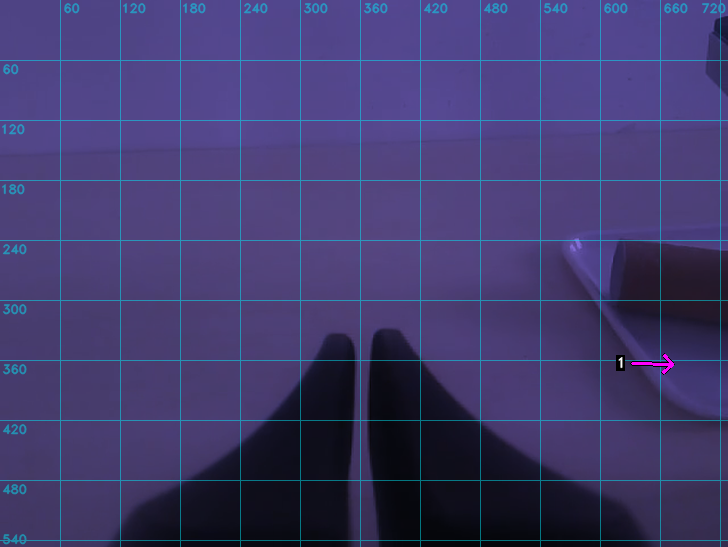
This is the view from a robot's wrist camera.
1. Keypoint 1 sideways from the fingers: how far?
Approximately 7.8 inches to the right.
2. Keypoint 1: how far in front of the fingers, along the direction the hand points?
8.3 inches from the fingertips.
